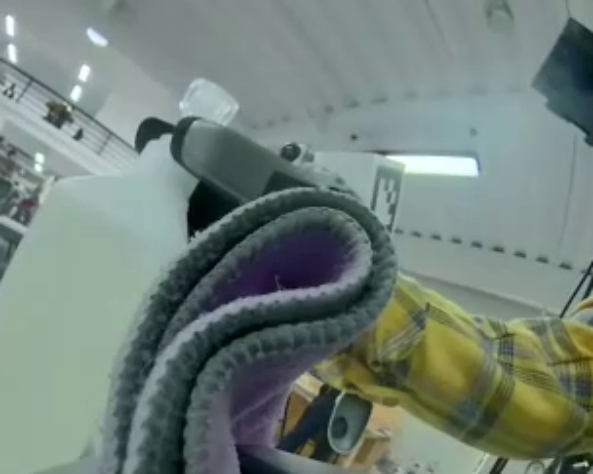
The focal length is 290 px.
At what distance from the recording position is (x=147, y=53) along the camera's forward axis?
7.972 ft

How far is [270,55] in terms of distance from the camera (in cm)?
238.5

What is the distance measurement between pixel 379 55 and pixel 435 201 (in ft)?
5.432

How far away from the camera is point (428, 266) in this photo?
12.236 ft

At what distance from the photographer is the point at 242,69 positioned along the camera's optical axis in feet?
8.586

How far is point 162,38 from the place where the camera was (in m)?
2.456

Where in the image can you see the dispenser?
[65,328]

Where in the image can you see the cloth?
(233, 369)

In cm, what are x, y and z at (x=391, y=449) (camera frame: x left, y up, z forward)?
(-117.4, -215.7, 278.5)

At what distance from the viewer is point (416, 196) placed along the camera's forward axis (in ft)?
10.791

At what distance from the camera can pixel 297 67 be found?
95.17 inches

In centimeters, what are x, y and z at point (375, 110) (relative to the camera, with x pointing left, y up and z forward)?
(-66.0, 101.0, 247.6)

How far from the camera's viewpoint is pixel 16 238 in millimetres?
1523
